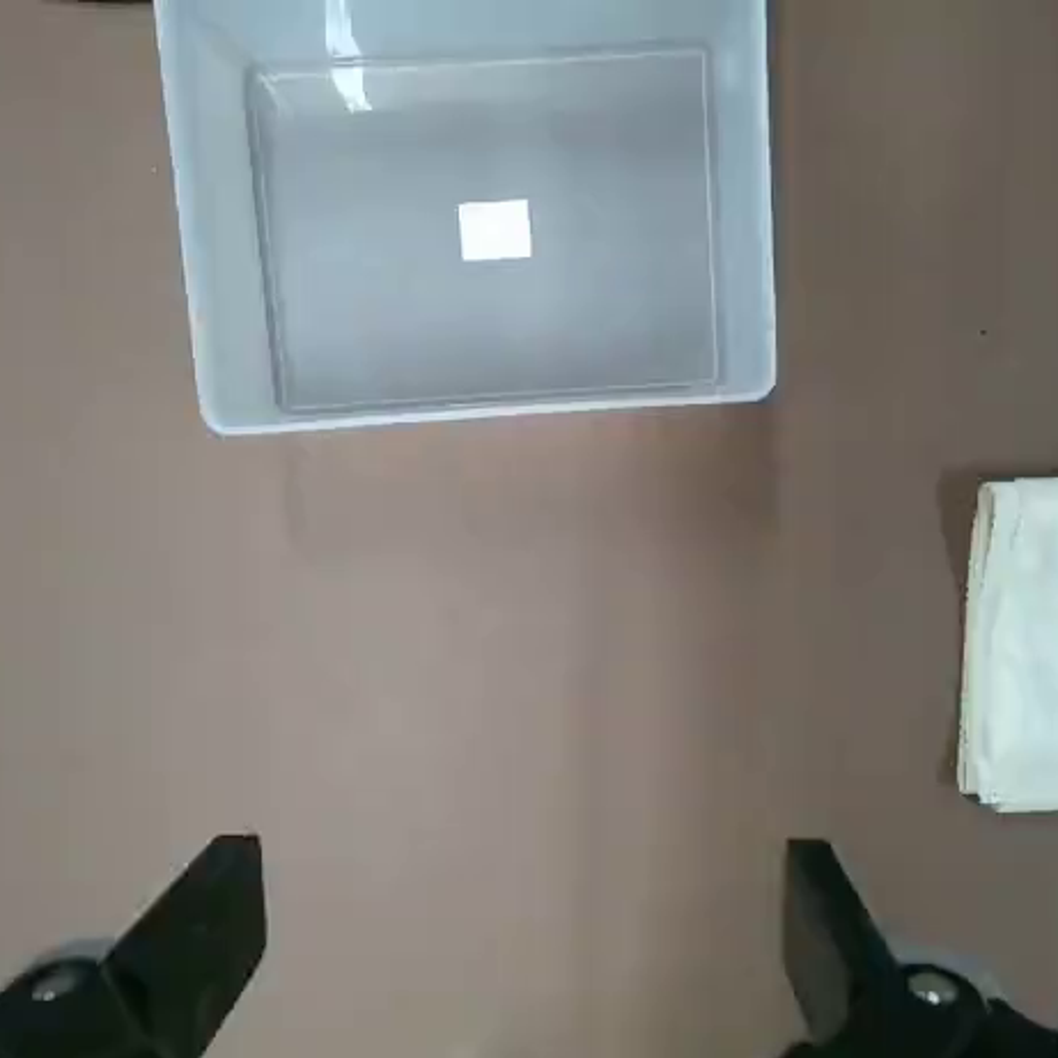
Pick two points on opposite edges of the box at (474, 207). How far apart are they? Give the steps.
Actual size ≈ 32.9 cm
Edge pixels: (179, 217), (769, 198)
Size in pixels = sqrt((769 - 179)^2 + (217 - 198)^2) = 590 px
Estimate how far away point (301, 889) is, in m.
0.64
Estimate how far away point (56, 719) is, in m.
0.62
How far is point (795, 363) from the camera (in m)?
0.59
